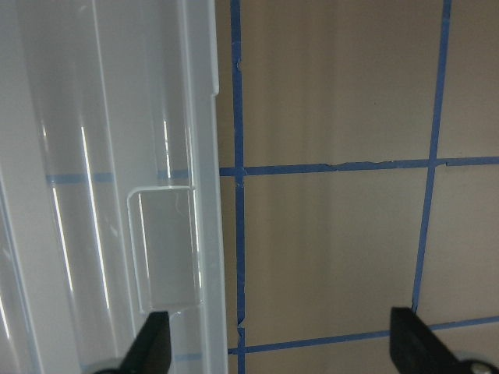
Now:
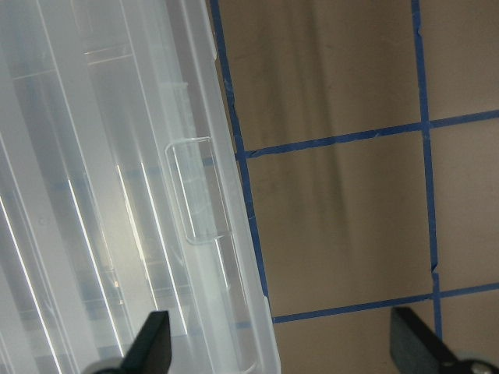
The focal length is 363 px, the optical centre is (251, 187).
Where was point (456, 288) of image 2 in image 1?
[263, 343]
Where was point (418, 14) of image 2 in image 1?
[236, 45]
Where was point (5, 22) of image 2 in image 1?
out of view
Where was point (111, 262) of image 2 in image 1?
out of view
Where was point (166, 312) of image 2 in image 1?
on the gripper
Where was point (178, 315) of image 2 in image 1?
out of view
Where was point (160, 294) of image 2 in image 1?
out of view
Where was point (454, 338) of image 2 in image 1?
out of view
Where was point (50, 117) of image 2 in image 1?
out of view
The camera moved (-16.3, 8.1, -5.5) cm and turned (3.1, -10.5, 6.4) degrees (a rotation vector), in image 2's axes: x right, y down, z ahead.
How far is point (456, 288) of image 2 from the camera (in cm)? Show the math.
Same point in image 1: (263, 343)
Lens distortion: small
Without the rotation = (263, 343) rotated by (-3.1, 10.5, -6.4) degrees = (351, 365)
Disparity in x = 351 - 456 = -105 px
Pixels from centre = 351 - 251 = 100 px
Depth = (focal length · move right - pixels from centre · move ahead) / disparity = (363 · (-16.3) - 100 · (-5.5)) / (-105) = (-5916.9 - (-550)) / (-105) = -5366.9 / (-105) = 51.1 cm
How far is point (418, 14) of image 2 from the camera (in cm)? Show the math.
Same point in image 1: (236, 45)
Lens distortion: small
Without the rotation = (236, 45) rotated by (-3.1, 10.5, -6.4) degrees = (288, 65)
Disparity in x = 288 - 418 = -130 px
Pixels from centre = 288 - 251 = 37 px
Depth = (focal length · move right - pixels from centre · move ahead) / disparity = (363 · (-16.3) - 37 · (-5.5)) / (-130) = (-5916.9 - (-203.5)) / (-130) = -5713.4 / (-130) = 43.9 cm
